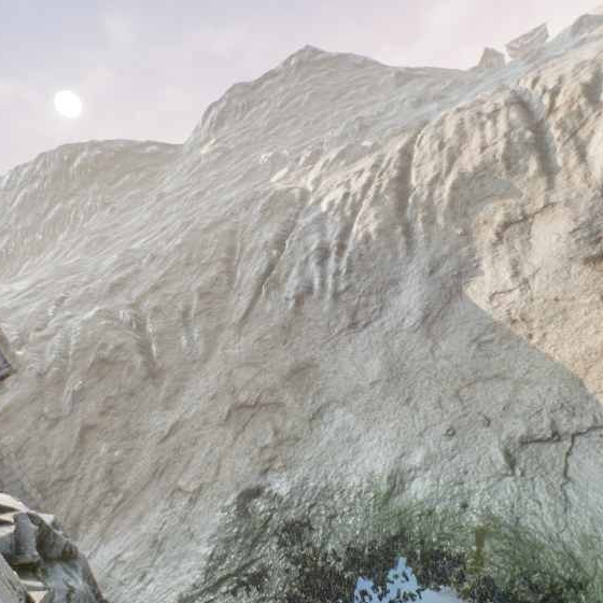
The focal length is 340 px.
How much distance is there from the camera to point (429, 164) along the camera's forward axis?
2935cm

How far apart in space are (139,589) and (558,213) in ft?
84.9

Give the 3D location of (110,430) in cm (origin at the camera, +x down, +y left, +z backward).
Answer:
(785, 1170, -2030)

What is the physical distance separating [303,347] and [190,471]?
9.12 metres

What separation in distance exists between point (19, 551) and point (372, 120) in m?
56.0

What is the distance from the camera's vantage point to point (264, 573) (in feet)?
36.0

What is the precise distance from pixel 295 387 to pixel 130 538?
10063 millimetres

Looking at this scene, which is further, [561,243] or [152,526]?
[561,243]

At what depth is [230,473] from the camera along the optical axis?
1533cm

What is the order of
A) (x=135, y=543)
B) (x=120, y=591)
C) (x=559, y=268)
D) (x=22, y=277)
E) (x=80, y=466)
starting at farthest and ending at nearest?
(x=22, y=277)
(x=80, y=466)
(x=559, y=268)
(x=135, y=543)
(x=120, y=591)

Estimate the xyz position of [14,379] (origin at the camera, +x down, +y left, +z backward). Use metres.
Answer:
(6.00, 22.10, -25.33)

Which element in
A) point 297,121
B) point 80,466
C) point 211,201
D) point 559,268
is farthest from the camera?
point 297,121

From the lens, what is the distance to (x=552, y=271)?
1679 centimetres

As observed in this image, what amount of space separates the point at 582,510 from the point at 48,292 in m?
51.7

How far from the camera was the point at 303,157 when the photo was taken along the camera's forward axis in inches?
1990

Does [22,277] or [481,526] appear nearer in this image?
[481,526]

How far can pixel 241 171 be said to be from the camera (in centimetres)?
5993

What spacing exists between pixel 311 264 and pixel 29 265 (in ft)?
261

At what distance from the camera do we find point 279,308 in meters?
24.6

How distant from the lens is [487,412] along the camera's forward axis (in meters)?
13.1

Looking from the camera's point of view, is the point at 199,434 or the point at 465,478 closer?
the point at 465,478

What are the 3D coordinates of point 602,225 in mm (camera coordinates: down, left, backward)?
(-3608, -14302, -17226)

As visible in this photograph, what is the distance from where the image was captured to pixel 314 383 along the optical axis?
1875 centimetres
